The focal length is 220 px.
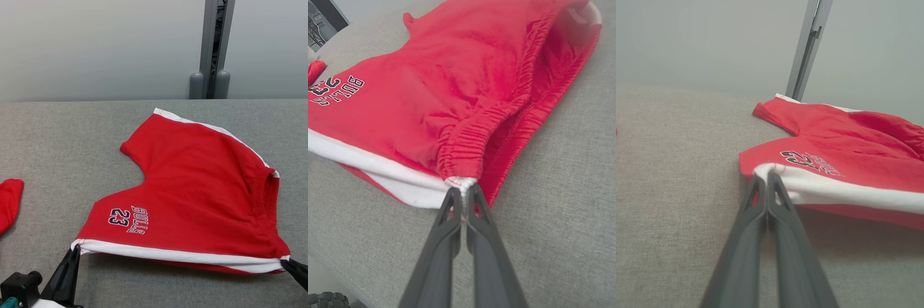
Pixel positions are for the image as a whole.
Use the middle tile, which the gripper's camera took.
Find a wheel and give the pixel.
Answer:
(311,302)

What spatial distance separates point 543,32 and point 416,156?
5.55 inches

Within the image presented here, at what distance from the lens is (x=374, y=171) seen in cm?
15.4

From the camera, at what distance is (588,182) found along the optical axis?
136 millimetres

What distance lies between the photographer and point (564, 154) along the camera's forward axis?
15.0 cm

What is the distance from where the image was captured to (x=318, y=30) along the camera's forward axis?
1402mm

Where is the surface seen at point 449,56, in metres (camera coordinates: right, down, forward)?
(-0.014, -0.099, 0.230)

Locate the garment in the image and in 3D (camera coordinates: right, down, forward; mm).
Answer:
(444, 93), at (-16, -52, 194)

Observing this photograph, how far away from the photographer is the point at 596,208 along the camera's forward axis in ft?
0.418

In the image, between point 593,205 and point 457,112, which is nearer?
point 593,205

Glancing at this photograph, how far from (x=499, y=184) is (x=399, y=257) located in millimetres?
102

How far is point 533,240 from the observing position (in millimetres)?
133

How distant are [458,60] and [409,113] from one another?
74mm

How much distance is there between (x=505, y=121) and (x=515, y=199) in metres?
0.060

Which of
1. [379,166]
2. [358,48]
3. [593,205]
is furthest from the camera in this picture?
[358,48]

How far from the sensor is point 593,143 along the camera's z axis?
146mm

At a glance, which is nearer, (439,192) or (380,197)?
(439,192)

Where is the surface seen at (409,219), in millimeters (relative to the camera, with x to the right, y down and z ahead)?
(-44, 56, 178)

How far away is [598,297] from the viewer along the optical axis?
108mm
